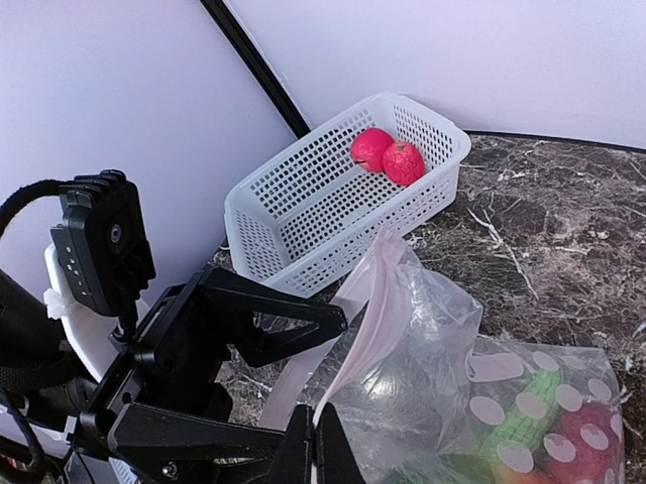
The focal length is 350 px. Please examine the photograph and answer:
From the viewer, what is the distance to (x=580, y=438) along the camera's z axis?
0.19 meters

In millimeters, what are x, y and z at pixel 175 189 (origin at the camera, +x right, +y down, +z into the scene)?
(-285, -110, 667)

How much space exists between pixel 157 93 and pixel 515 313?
706 mm

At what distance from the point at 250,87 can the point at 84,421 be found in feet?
2.55

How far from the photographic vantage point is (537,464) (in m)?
0.19

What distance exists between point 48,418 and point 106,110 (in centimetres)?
55.4

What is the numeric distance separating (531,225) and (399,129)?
0.924 feet

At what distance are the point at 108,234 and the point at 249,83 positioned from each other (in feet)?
2.40

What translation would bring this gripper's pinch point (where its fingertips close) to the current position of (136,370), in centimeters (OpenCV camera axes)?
(-8.1, 0.6, 4.3)

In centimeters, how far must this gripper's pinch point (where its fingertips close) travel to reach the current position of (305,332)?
8.6

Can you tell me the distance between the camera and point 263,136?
0.80 m

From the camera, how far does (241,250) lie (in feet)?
1.57

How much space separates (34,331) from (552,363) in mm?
404

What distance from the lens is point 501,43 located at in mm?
403

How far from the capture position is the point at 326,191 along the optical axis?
620 mm

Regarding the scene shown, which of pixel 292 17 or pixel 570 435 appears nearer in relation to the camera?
pixel 570 435

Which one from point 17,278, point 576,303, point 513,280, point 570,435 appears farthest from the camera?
point 17,278

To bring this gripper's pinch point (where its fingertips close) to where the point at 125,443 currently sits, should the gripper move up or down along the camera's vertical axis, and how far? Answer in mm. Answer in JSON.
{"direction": "down", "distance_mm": 17}

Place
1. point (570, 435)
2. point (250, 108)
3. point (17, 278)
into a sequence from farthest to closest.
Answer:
point (250, 108) > point (17, 278) > point (570, 435)

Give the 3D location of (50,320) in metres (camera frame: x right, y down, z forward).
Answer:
(-0.152, 0.045, 0.157)

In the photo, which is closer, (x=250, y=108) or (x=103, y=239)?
(x=103, y=239)

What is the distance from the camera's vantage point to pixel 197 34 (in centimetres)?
62.3

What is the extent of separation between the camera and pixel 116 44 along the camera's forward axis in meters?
0.51

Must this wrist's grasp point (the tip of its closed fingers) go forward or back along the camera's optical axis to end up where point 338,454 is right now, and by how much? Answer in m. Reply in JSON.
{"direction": "back", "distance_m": 0.027}

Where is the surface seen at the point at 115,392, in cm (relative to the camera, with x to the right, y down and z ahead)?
(-8.6, 6.5, 12.4)

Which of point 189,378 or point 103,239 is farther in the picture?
point 189,378

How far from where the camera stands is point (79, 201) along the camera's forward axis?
0.343 ft
